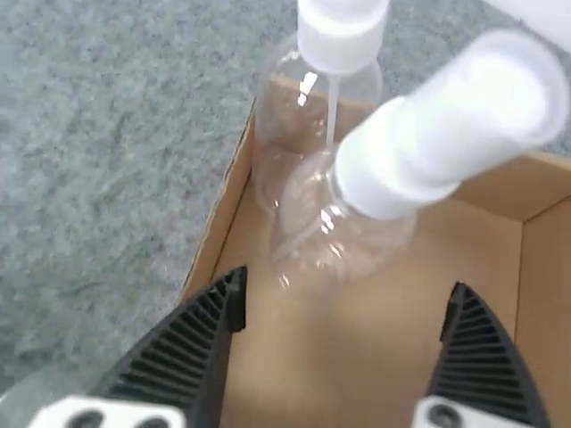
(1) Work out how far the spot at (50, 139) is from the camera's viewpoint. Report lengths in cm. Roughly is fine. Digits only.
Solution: 29
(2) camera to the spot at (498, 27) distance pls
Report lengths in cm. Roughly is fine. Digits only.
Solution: 39
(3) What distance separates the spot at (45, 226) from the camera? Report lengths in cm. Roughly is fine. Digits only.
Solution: 26
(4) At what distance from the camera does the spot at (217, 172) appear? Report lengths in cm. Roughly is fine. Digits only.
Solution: 30
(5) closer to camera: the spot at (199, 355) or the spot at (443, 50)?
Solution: spot at (199, 355)
